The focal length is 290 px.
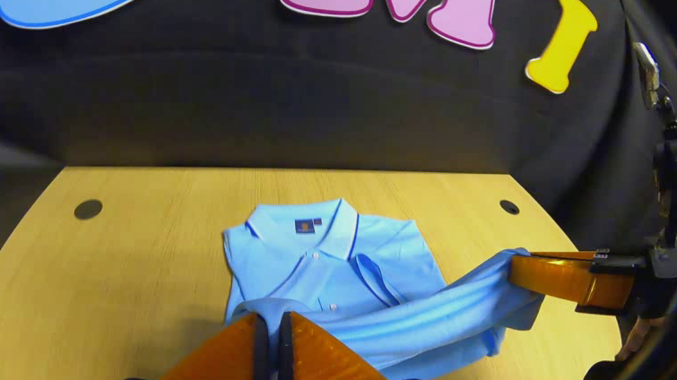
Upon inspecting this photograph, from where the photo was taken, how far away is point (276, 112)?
1.298 ft

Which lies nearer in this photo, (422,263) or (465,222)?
(422,263)

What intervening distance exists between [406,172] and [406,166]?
38mm

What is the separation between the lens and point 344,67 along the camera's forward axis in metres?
0.358

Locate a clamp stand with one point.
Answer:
(667, 163)

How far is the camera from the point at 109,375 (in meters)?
0.157

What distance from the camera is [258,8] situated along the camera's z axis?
26.1 centimetres

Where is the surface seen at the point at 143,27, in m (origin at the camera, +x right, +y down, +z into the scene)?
(-0.215, -0.224, 0.227)

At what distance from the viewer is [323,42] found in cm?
32.0

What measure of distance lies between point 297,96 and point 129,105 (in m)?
0.244

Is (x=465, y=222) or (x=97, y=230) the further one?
(x=465, y=222)

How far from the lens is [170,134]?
1.239ft

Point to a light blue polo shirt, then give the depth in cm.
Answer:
[331, 263], 36.0 cm

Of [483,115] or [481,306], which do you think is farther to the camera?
[483,115]

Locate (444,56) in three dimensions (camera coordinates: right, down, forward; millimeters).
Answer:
(172, -224, 373)

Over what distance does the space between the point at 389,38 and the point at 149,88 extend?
0.333m

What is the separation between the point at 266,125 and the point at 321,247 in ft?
0.716

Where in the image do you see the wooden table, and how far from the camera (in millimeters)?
(108, 289), 241 millimeters

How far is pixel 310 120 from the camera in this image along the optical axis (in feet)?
1.390

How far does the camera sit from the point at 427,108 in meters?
0.450
